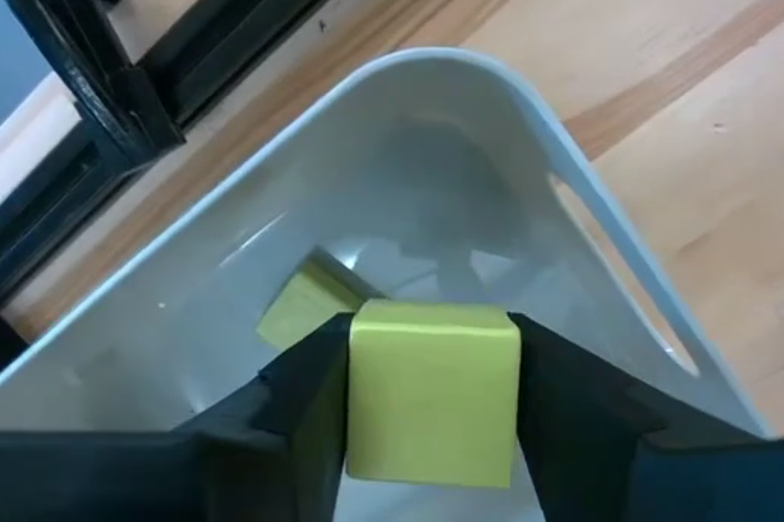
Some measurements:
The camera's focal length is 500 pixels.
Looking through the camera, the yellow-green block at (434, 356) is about 0.086 metres away.
